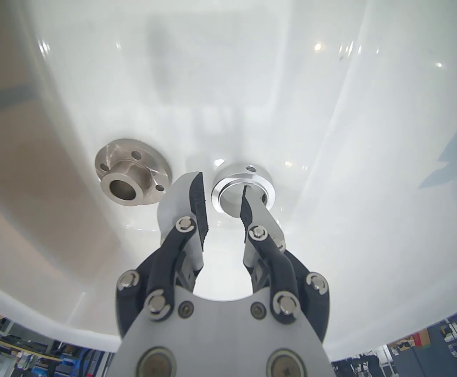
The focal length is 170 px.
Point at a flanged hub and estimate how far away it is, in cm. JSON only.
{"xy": [132, 176], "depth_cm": 11.0}
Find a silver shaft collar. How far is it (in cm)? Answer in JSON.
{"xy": [242, 169], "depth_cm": 12.1}
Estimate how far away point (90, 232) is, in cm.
14.0
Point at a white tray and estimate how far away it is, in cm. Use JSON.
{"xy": [321, 107], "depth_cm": 10.1}
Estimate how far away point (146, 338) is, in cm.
5.0
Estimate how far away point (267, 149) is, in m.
0.119
